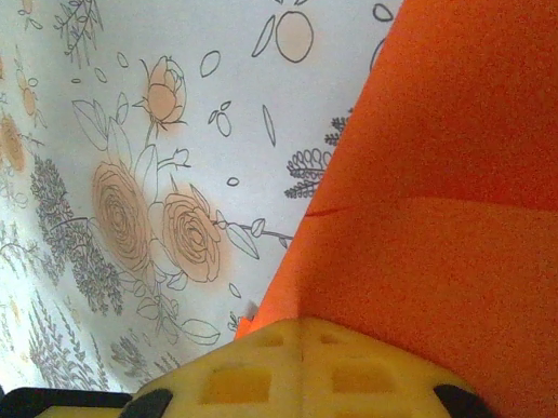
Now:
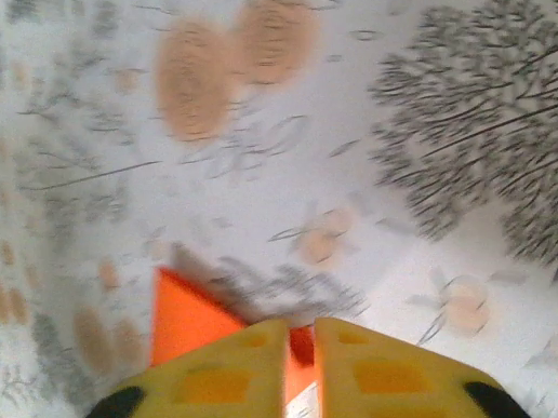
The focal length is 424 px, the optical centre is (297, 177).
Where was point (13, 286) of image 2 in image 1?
[5, 114]
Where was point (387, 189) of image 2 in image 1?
out of view
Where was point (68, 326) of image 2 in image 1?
[82, 184]
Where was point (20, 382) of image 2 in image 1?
[17, 246]
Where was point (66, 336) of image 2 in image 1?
[78, 198]
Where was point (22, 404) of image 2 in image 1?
[21, 272]
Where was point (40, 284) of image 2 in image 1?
[41, 112]
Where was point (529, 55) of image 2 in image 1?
out of view
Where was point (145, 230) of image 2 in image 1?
out of view
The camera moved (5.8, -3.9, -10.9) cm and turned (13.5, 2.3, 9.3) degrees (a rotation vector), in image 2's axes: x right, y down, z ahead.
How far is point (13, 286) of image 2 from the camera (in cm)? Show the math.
Match in image 1: (5, 114)
Lens distortion: small
Corrected for the turn = (5, 114) rotated by (-13.5, -2.3, -9.3) degrees = (-21, 265)
Shift in x = -21 - 13 = -34 px
Pixels from centre = -21 - 297 = -318 px
Depth = (focal length · move right - pixels from centre · move ahead) / shift = (424 · 5.8 - (-318) · (-10.9)) / (-34) = (2459.2 - 3466.2) / (-34) = -1007 / (-34) = 29.6 cm
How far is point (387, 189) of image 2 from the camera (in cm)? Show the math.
Match in image 1: out of view, so can't triangulate
Depth ≈ 11.8 cm
